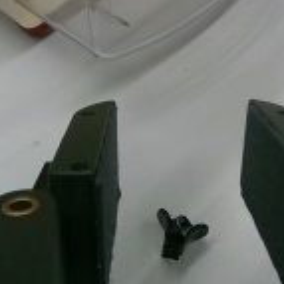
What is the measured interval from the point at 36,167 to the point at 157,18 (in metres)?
0.092

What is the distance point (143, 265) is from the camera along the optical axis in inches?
5.30

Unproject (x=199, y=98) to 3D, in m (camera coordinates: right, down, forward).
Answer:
(0.023, -0.017, 0.174)

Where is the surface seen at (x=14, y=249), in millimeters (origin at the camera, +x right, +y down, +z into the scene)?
(-20, 17, 67)

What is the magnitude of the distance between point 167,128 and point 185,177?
0.023 metres

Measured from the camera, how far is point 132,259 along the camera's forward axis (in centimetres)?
13.6

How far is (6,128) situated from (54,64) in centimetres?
3.6

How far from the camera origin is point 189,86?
17.8 centimetres

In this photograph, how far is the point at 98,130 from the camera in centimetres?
9.8

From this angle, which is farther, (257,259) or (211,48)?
(211,48)

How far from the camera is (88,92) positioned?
0.176 m

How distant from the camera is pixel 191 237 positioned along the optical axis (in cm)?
13.3

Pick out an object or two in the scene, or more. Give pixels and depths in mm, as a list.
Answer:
- small black wing screw [181,235]: 131 mm

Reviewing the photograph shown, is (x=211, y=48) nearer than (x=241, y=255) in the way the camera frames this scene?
No

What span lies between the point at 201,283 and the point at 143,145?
0.179 feet

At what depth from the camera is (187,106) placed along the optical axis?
0.172 metres

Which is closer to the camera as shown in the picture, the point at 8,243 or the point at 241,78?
the point at 8,243

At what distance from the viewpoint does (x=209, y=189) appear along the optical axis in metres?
0.150
